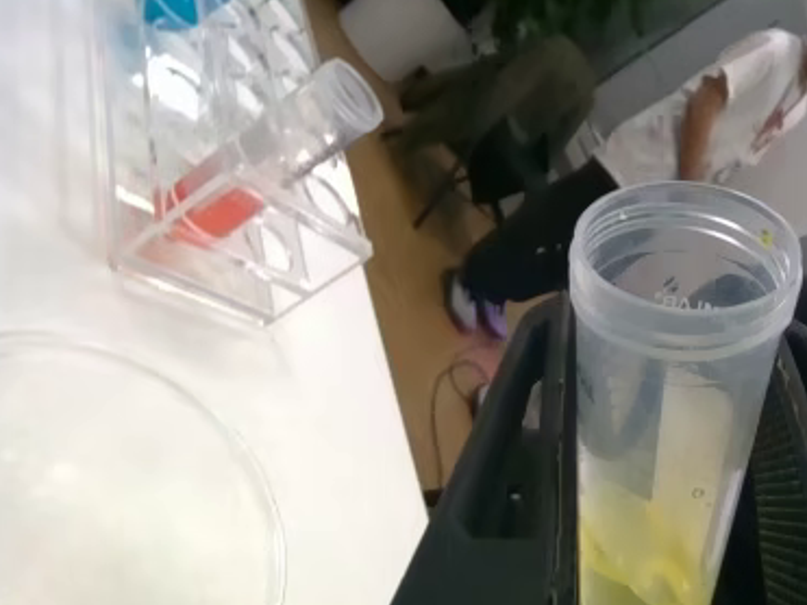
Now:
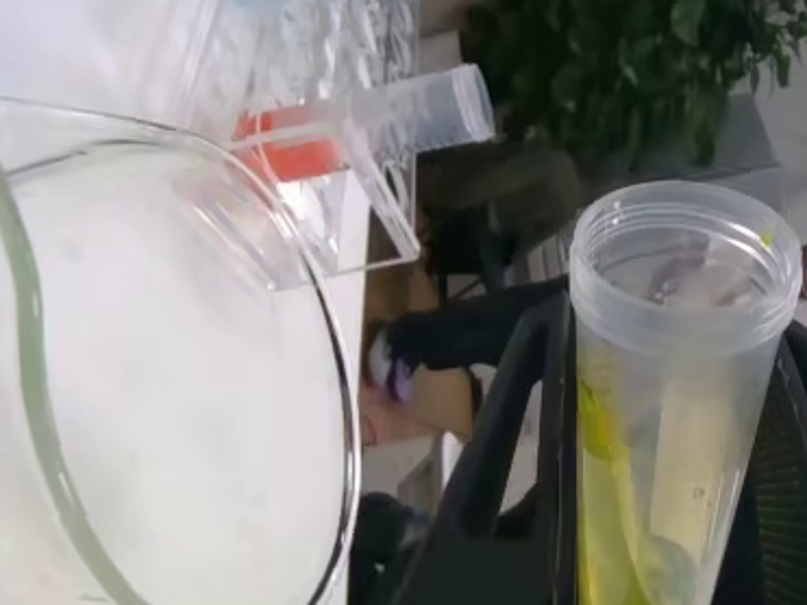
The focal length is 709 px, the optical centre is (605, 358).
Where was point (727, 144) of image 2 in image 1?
out of view
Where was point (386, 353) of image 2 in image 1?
[466, 297]
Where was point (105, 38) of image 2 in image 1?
[6, 179]
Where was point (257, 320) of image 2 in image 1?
[259, 363]
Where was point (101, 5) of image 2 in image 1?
out of view
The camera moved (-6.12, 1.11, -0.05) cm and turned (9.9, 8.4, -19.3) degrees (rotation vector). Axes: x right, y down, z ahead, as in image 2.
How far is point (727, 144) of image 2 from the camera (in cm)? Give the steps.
In image 1: out of view, so can't triangulate
Estimated depth ~ 344.5 cm
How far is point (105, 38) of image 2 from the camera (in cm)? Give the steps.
In image 1: (6, 179)
Lens distortion: too large to triangulate
Estimated depth ~ 25.1 cm
